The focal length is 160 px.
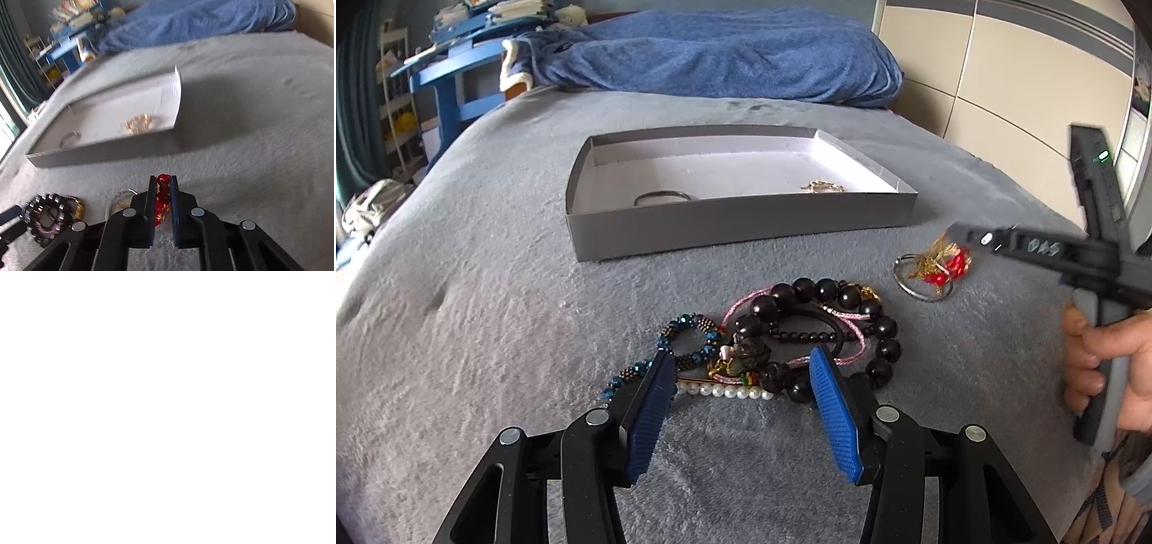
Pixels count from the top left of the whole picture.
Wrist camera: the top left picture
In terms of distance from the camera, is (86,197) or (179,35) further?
(179,35)

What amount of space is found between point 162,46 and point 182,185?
720 mm

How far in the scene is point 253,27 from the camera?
0.61m

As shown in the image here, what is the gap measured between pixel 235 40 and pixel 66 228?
742 mm

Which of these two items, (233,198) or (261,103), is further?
(261,103)

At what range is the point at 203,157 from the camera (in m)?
0.17

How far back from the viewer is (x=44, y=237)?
4.85 inches

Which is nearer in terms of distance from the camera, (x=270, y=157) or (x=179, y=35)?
(x=270, y=157)

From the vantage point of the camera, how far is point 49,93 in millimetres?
1709

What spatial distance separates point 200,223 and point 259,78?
294 mm

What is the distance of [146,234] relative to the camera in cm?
6.5

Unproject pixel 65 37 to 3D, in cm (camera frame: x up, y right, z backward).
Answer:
(96.7, -97.1, -114.2)

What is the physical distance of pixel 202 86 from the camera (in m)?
0.29

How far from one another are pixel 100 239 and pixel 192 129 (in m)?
0.17

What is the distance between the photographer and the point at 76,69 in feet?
5.53

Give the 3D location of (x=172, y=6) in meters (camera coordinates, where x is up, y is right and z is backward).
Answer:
(0.858, 0.045, -0.834)

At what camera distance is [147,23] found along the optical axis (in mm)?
827
